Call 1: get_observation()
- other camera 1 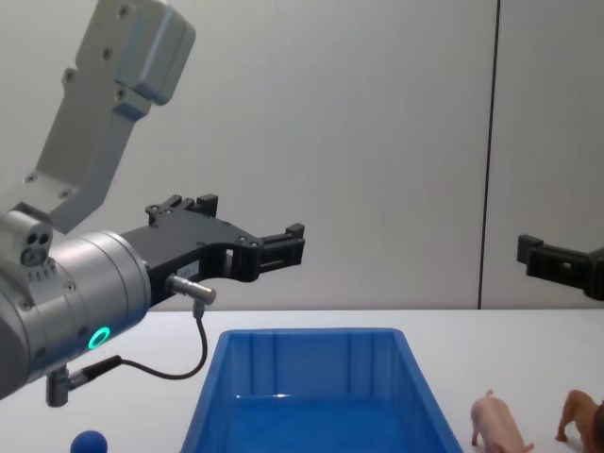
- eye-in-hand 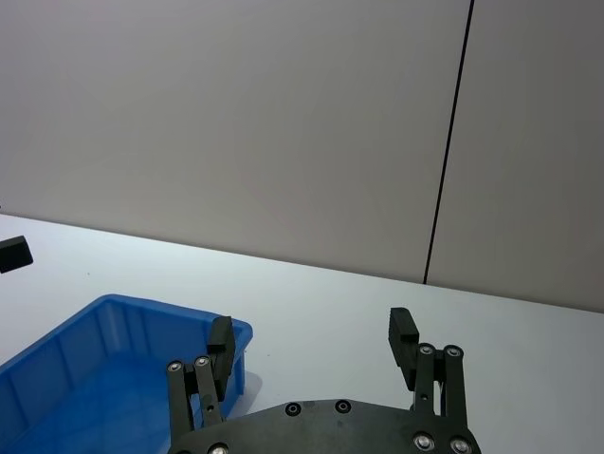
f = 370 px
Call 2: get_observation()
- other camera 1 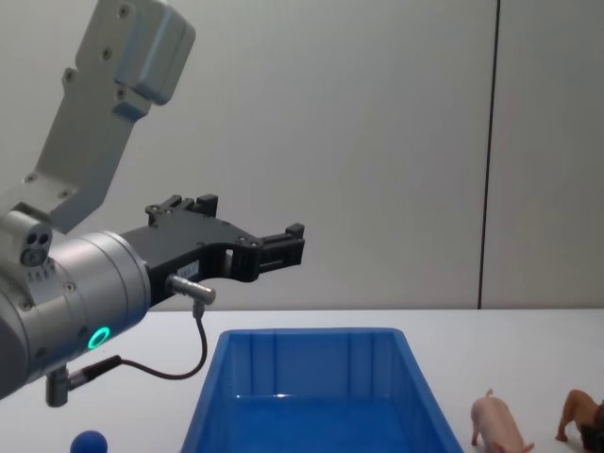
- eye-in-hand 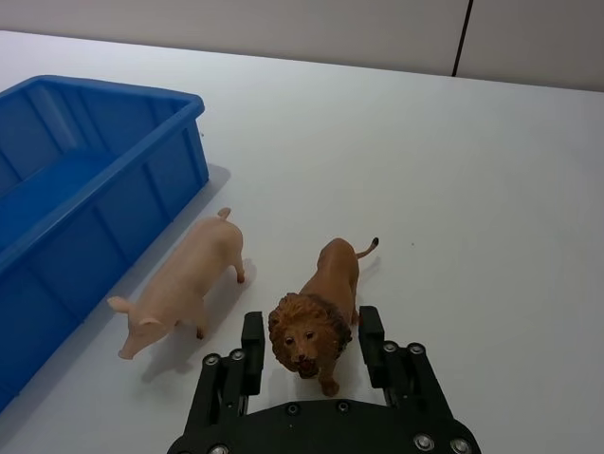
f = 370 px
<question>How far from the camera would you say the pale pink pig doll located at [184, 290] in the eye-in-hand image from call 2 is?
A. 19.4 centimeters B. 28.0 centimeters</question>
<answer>A</answer>
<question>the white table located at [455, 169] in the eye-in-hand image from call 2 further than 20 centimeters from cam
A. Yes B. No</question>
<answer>A</answer>
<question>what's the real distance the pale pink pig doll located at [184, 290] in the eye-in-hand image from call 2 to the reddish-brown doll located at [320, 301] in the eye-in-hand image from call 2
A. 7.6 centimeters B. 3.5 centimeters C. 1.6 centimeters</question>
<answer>A</answer>
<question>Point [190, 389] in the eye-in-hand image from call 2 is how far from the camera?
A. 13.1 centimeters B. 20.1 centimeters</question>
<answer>B</answer>
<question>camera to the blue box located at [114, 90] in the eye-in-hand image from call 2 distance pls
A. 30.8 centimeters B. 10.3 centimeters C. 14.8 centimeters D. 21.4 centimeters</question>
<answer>A</answer>
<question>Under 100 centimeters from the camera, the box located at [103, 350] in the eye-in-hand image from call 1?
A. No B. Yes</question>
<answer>B</answer>
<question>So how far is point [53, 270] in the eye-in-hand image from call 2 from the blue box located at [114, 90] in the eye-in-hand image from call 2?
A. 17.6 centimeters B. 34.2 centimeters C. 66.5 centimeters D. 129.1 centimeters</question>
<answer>A</answer>
